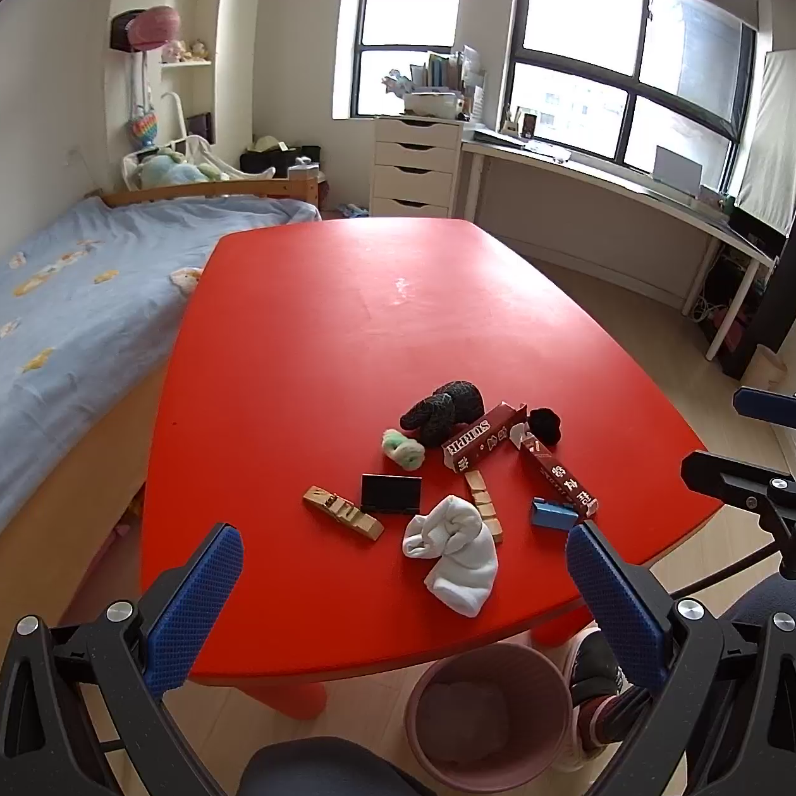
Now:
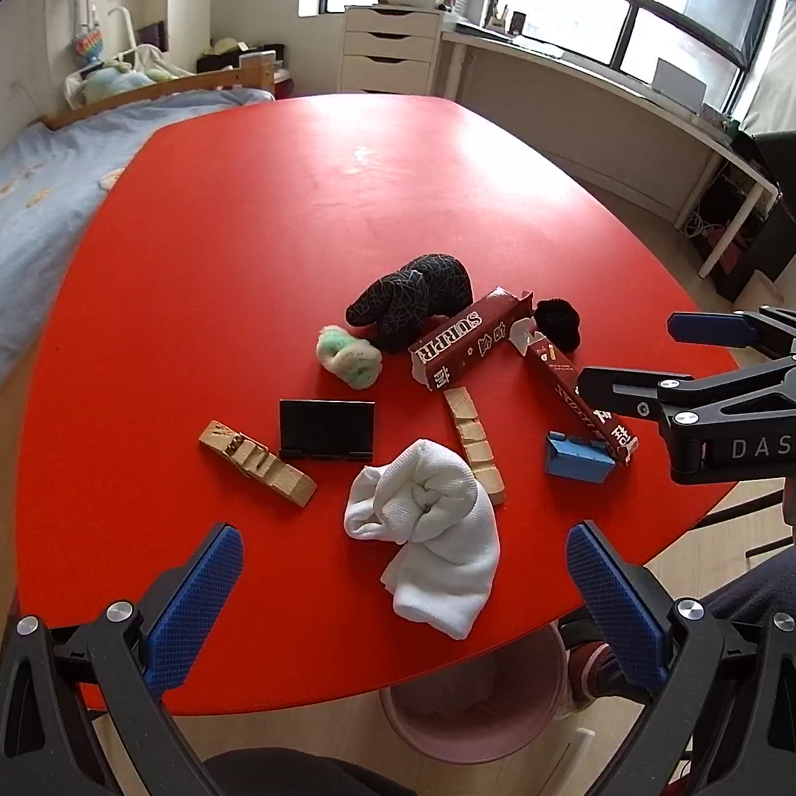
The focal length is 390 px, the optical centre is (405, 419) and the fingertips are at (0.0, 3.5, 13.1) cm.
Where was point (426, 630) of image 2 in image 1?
[452, 616]
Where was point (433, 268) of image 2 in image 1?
[457, 392]
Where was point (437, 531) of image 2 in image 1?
[459, 546]
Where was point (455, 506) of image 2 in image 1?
[469, 531]
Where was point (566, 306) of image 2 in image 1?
[550, 413]
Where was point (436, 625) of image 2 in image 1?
[458, 607]
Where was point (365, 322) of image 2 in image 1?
[412, 427]
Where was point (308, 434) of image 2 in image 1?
[380, 496]
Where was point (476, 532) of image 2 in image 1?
[482, 549]
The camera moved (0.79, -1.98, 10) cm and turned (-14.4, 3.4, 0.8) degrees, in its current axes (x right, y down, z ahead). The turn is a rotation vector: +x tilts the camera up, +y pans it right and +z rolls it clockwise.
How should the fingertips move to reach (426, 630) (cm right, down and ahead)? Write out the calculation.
Same point in image 1: (452, 616)
Lens distortion: significant, but it mostly cancels in the depth
Without the rotation = (452, 616) rotated by (14.4, -3.4, -0.8) degrees = (427, 504)
Shift in y = 504 - 630 = -126 px
Pixels from centre = 504 - 419 = 85 px
Depth = (focal length * move down - pixels from centre * move ahead) / shift = (390 * (-1.98) - 85 * 10) / (-126) = (-772.2 - 850) / (-126) = -1622.2 / (-126) = 12.9 cm
Right of the camera: about 0.8 cm
Down from the camera: about 7.8 cm
From the fingertips = (right, down, depth) - fingertips = (0.8, 7.8, 12.9) - (0.0, 3.5, 13.1) = (0.8, 4.3, -0.2) cm
Is that point where the fingertips would close? no
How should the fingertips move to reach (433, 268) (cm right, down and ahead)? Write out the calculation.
Same point in image 1: (457, 392)
Lens distortion: too large to triangulate
Depth: about 18.3 cm
Right of the camera: about 1.4 cm
Down from the camera: about -7.5 cm
From the fingertips = (right, down, depth) - fingertips = (1.4, -7.5, 18.3) - (0.0, 3.5, 13.1) = (1.4, -11.0, 5.2) cm
Is that point where the fingertips would close? no
